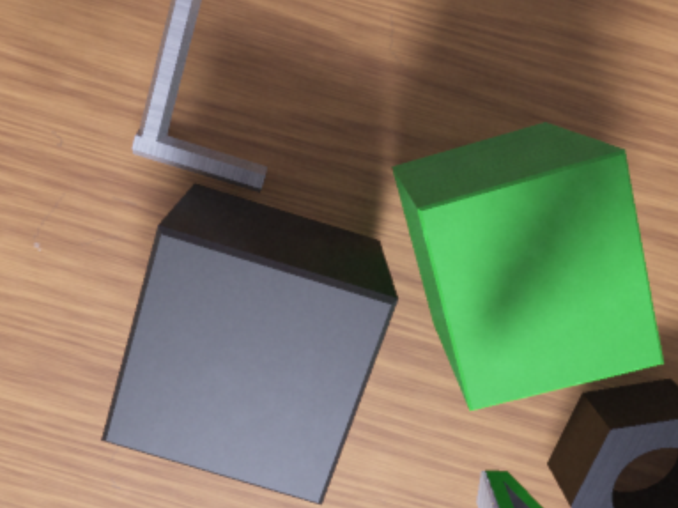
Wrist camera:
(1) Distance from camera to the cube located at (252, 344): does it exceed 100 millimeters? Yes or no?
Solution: yes
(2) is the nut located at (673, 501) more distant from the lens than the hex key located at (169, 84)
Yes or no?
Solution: yes
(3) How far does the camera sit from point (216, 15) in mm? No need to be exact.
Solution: 176
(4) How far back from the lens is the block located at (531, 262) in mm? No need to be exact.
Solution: 142
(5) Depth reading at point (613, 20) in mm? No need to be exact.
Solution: 179
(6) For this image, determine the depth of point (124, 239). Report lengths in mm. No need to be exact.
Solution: 189
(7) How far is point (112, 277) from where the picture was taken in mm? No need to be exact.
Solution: 191
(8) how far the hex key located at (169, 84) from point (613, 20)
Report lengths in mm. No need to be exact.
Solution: 102
